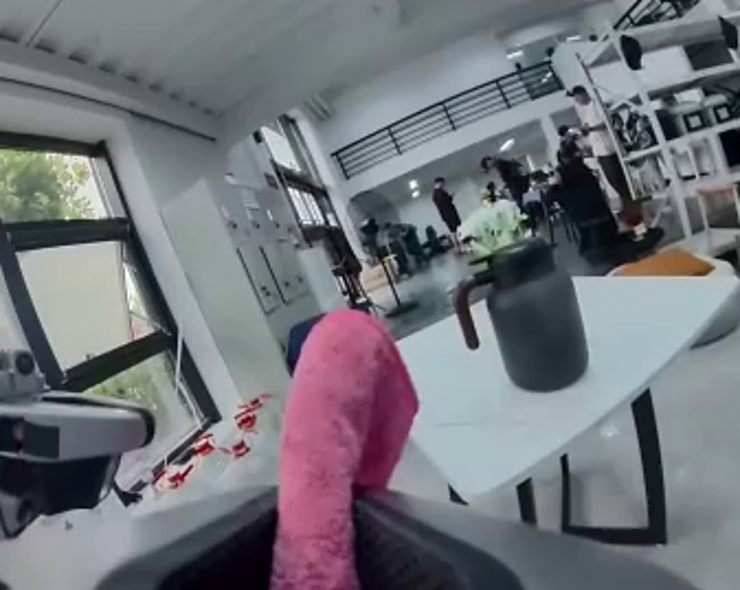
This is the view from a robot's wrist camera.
**How far away from the viewer does the spot at <615, 270> sit? Use m. Return JSON.**
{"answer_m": 2.17}

**Is the spot at <27, 299> nearer the camera than the spot at <253, 216>, or is it the reverse? Return JSON.**
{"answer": "spot at <27, 299>"}

**depth of the spot at <165, 64>
Use m. Return JSON.**
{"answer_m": 1.86}

